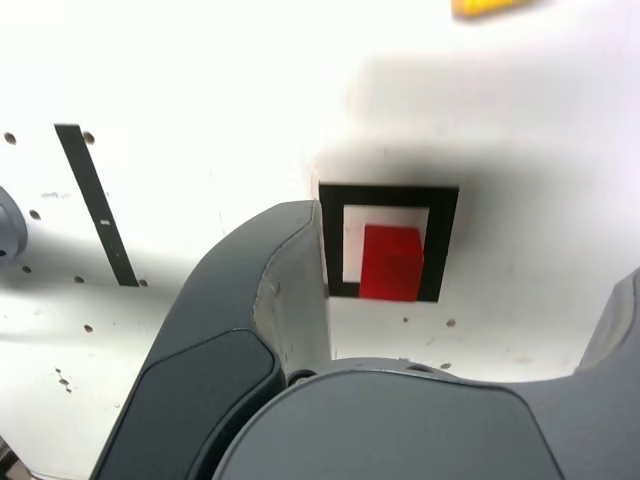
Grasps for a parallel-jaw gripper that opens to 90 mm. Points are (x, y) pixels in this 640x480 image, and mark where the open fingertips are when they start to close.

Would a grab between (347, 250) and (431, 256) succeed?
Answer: Yes

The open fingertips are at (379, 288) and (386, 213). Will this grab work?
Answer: Yes

